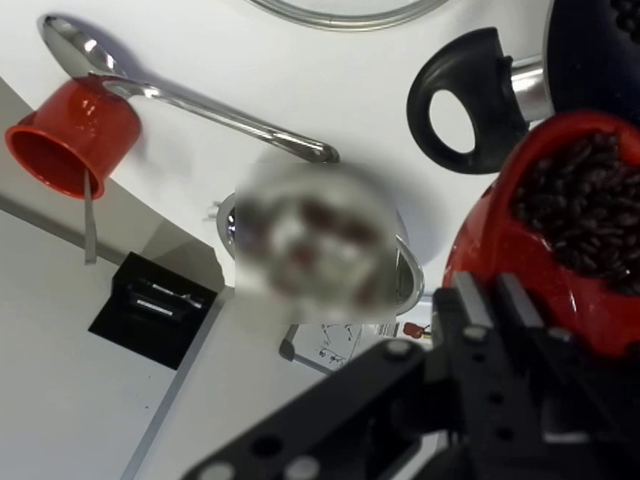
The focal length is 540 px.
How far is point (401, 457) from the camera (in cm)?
12.2
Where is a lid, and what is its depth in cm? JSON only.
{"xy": [358, 6], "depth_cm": 36.8}
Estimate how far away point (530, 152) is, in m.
0.187
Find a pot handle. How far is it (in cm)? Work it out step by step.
Position in the image: (467, 71)
Edge pixels: (407, 120), (514, 94)
Size in pixels = sqrt((514 - 407)^2 + (120 - 94)^2) = 110 px
Physical size ≈ 5.6 cm
Distance from the camera = focal length * physical size / size in pixels = 540 * 5.6 / 110 = 27.5 cm
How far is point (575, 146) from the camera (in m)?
0.204
